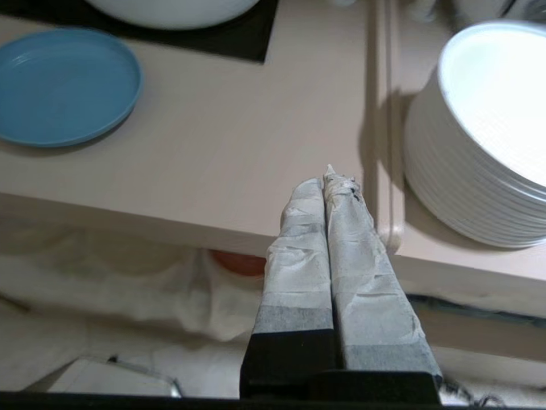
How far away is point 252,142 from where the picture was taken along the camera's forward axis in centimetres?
45.9

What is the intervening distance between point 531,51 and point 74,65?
1.817 feet

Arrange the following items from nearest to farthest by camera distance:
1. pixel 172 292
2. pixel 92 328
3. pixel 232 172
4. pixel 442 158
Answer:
pixel 442 158
pixel 232 172
pixel 172 292
pixel 92 328

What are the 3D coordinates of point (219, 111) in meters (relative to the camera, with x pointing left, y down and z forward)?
(0.068, -0.119, 0.477)

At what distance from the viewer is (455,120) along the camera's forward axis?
0.337 m

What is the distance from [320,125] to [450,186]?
0.602ft

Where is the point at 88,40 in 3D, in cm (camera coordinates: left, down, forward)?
(24.1, -21.5, 49.3)

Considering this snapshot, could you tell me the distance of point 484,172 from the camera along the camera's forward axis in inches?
13.00

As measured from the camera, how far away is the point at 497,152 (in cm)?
31.9

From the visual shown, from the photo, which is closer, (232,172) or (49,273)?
(232,172)

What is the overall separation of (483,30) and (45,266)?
2.926ft

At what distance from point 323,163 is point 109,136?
0.850 ft

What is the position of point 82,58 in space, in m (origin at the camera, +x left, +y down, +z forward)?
(0.248, -0.191, 0.490)

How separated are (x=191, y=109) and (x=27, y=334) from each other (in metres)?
1.101

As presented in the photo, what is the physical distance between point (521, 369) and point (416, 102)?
87.6 centimetres

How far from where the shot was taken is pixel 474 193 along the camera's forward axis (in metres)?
0.352

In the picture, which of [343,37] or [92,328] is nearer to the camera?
[343,37]

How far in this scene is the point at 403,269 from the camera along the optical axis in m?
0.416

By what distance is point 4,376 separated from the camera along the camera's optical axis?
1.125m

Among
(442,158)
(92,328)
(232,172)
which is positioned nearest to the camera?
(442,158)

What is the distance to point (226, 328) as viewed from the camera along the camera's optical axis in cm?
84.6

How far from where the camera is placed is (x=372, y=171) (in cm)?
44.0

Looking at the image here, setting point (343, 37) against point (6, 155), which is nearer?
point (6, 155)
